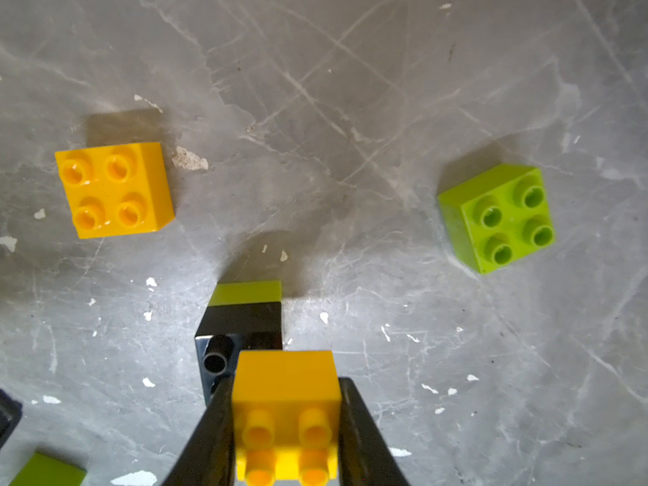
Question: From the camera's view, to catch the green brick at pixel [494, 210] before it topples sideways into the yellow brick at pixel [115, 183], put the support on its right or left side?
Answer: Left

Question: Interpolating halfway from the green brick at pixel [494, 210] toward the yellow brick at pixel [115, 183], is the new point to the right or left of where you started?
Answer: Left

